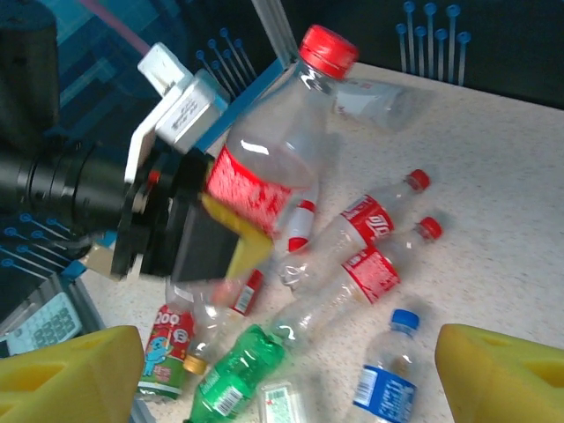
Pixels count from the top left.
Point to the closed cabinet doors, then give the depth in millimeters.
Not in view
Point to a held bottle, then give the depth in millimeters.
(265, 168), 205mm
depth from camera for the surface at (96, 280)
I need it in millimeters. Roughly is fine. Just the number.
659
